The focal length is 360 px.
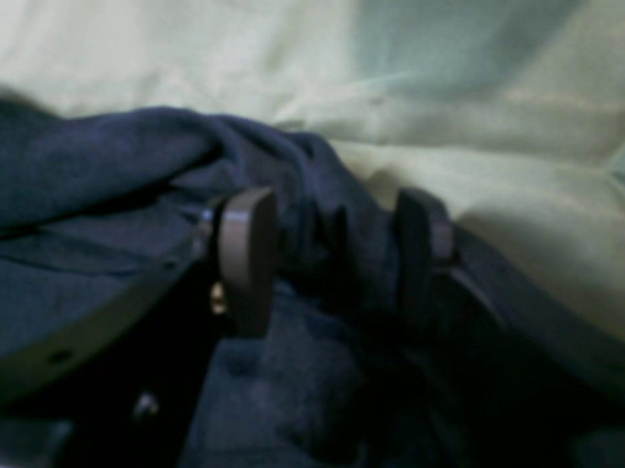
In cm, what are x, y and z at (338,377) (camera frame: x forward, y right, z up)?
(11.8, 0.9, -4.8)

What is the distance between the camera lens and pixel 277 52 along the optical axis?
0.176 m

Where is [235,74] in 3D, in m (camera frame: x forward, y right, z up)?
(0.178, -0.038, 0.079)

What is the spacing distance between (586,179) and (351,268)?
0.104 metres

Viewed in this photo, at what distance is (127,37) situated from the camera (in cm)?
19.6

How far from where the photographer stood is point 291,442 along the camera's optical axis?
0.119 meters

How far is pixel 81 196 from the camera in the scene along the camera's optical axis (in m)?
0.148

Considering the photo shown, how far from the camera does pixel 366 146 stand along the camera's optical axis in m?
0.159

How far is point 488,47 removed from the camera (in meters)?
0.155

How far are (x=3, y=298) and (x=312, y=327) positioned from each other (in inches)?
5.07

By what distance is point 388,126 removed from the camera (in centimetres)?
15.8

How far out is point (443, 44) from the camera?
0.160 m

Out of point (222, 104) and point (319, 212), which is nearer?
point (319, 212)

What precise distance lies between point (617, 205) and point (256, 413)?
155 millimetres

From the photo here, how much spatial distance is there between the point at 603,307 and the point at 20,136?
241mm

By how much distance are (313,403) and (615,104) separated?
0.550 feet

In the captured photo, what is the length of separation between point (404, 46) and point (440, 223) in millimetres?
114

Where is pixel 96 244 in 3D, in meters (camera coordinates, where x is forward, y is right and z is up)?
(0.150, -0.088, -0.004)

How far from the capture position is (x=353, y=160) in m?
0.159
